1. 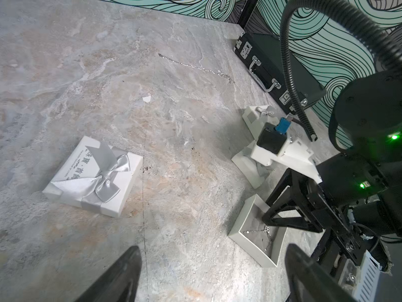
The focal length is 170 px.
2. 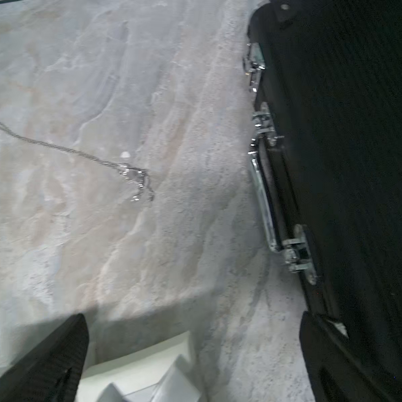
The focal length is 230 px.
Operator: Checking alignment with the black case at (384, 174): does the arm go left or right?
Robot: right
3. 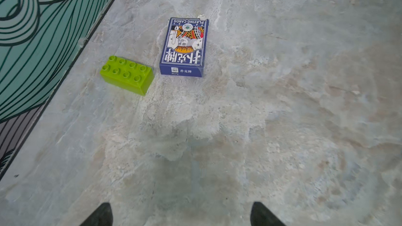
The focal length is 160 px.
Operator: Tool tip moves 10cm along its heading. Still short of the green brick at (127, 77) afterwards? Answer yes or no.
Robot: yes
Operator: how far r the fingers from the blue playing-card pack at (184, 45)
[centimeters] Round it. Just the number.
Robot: 20
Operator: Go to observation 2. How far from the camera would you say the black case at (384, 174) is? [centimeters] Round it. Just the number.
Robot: 14
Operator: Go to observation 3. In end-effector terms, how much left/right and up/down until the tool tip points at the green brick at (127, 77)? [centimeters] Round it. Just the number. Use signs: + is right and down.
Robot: -7, -3
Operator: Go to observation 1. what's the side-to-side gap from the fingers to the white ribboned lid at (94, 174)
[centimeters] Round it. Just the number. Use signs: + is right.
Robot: -14
